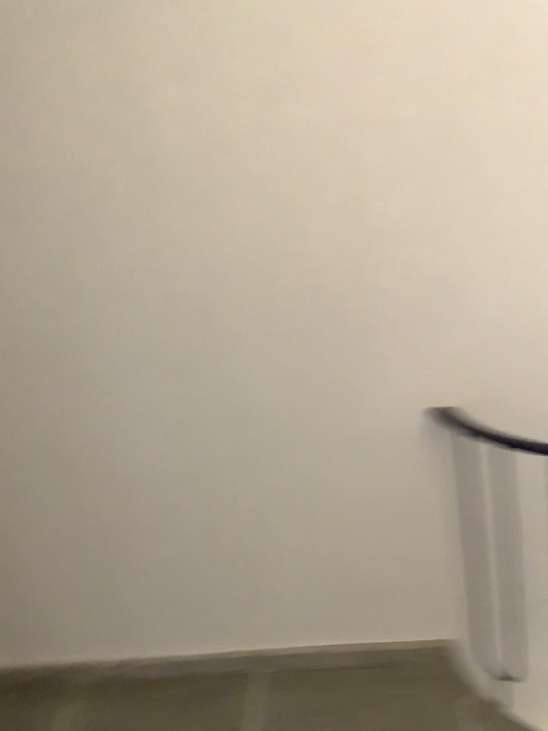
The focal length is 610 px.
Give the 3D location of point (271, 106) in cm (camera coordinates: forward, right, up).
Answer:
(175, 0, 72)

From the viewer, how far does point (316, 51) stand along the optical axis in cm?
170

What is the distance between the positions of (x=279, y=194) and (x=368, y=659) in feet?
5.30

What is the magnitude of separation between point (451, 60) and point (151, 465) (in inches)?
60.8

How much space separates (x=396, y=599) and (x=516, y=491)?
22.1 inches

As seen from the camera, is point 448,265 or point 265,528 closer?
point 448,265

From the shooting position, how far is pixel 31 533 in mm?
2191

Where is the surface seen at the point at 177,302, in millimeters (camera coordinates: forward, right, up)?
(1925, -302, 173)

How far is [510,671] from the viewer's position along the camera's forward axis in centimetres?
212

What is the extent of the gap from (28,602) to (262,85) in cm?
198

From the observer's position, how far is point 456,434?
1.95 meters

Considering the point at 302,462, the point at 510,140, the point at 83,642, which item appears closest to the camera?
the point at 510,140

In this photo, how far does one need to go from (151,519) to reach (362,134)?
4.72 feet

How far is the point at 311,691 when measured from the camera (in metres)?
2.06

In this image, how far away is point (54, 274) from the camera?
1938mm

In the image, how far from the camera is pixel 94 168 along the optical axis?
1843 mm

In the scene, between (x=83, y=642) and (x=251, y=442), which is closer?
(x=251, y=442)

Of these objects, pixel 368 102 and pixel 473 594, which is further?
pixel 473 594

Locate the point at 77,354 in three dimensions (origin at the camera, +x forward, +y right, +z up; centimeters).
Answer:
(200, -64, 1)

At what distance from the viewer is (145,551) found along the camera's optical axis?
217 cm

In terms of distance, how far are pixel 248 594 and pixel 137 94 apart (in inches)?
66.3

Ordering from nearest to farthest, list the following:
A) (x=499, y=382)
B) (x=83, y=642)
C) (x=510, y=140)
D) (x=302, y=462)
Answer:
1. (x=510, y=140)
2. (x=499, y=382)
3. (x=302, y=462)
4. (x=83, y=642)

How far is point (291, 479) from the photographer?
2.04m
